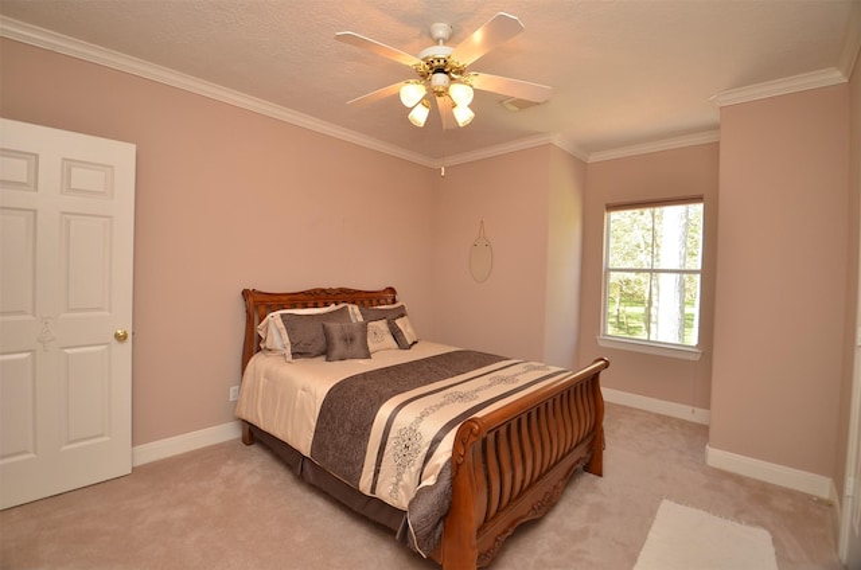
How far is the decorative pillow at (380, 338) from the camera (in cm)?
342.9
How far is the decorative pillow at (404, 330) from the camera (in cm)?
360.9
